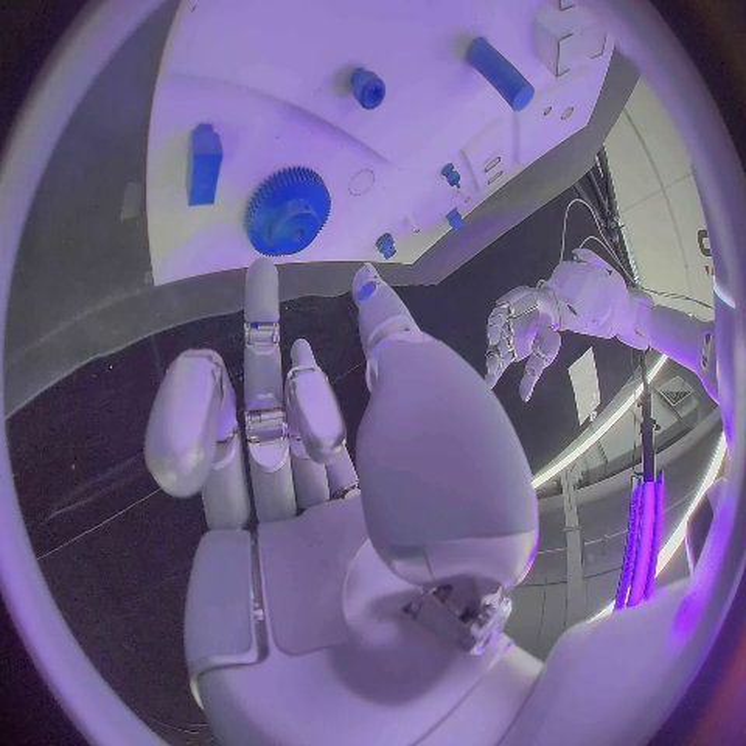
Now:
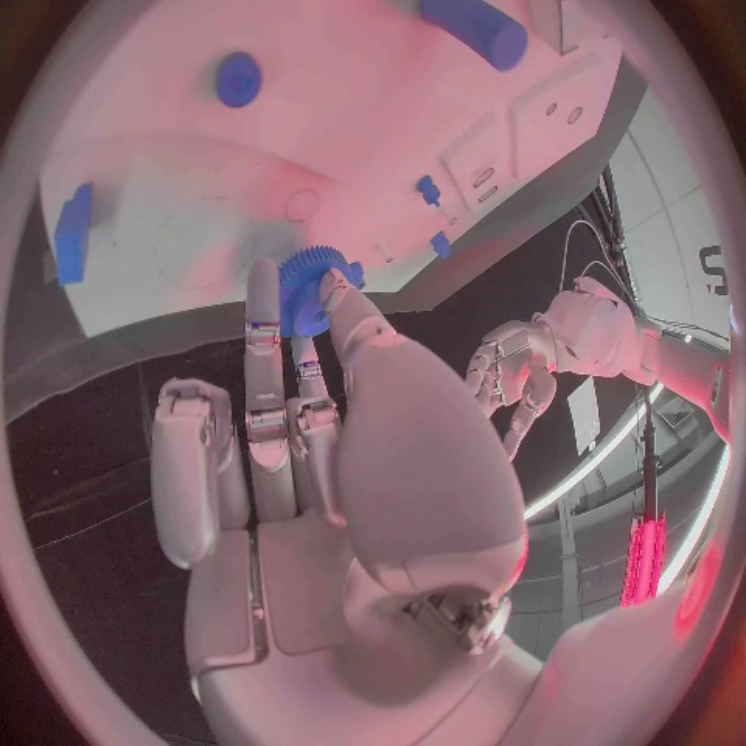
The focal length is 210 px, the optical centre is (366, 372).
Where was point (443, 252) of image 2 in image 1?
[456, 226]
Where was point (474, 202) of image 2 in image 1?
[484, 184]
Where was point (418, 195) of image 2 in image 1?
[443, 178]
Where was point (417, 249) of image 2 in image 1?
[437, 222]
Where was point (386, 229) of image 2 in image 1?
[415, 205]
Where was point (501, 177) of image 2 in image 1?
[506, 164]
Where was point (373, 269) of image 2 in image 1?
[402, 238]
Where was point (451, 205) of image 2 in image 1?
[466, 187]
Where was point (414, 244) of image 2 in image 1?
[433, 219]
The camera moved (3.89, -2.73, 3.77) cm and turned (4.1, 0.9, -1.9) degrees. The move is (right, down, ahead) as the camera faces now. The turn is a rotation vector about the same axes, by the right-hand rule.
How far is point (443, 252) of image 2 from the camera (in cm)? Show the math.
Match in image 1: (456, 226)
Lens distortion: too large to triangulate
Depth by eye ≈ 24.1 cm
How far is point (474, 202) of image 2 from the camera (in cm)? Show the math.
Match in image 1: (484, 184)
Lens distortion: too large to triangulate
Depth by eye ≈ 18.7 cm
